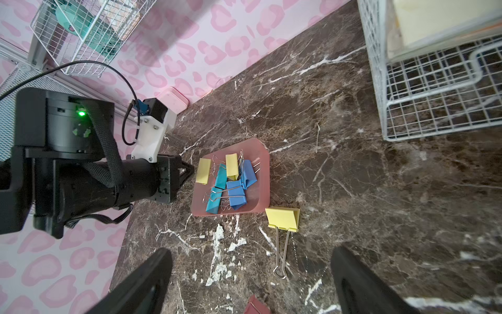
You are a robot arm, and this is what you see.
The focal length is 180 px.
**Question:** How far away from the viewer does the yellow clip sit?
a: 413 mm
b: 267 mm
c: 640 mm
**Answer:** a

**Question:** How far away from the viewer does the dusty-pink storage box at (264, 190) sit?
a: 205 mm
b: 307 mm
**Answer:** b

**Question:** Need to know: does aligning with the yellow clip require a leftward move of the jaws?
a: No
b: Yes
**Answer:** b

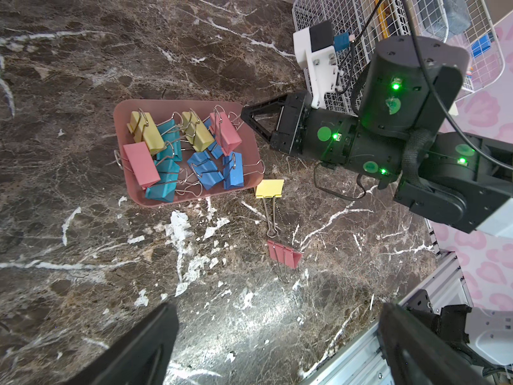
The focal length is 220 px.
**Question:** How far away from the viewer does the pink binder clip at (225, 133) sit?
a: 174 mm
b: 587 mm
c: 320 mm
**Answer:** c

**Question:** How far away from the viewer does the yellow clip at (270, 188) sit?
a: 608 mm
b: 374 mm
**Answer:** b

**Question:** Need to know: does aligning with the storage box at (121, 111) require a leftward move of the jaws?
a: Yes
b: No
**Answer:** a

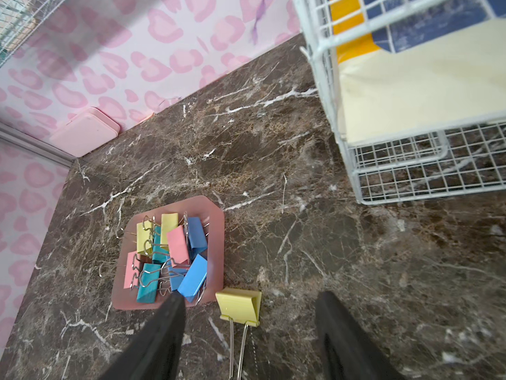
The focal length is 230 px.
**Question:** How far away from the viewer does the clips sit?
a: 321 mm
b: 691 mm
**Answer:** a

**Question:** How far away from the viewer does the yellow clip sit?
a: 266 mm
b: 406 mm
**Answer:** a

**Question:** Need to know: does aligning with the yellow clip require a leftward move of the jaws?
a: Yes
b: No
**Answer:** a

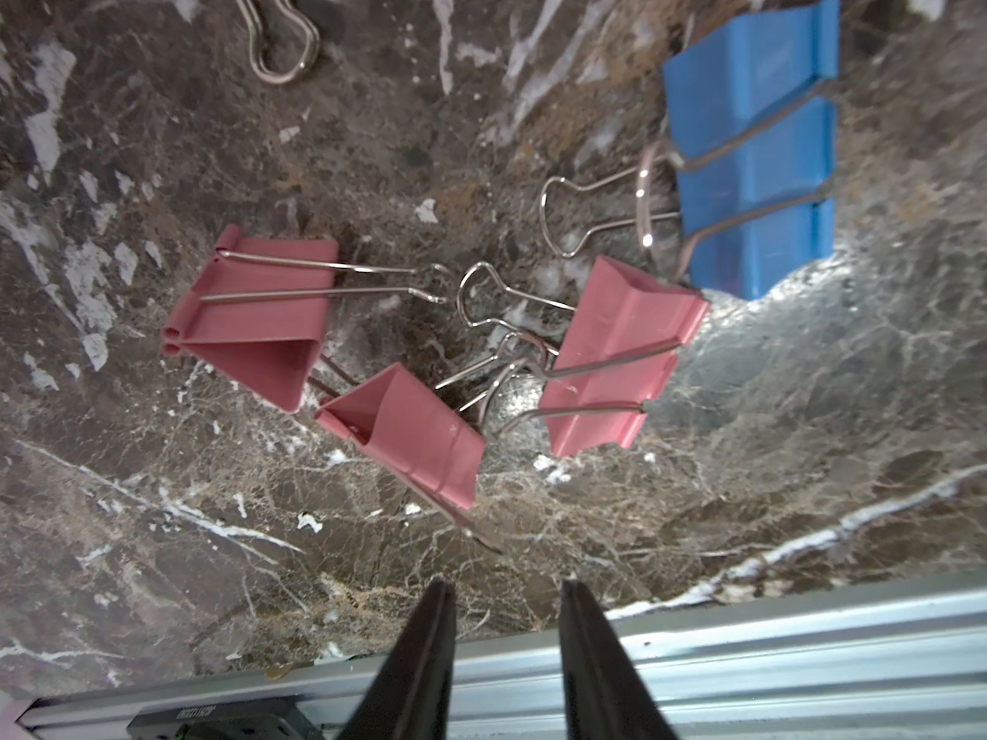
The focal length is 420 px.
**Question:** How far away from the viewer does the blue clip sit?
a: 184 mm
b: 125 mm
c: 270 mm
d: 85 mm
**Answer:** d

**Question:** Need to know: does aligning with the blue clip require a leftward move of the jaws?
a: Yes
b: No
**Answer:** b

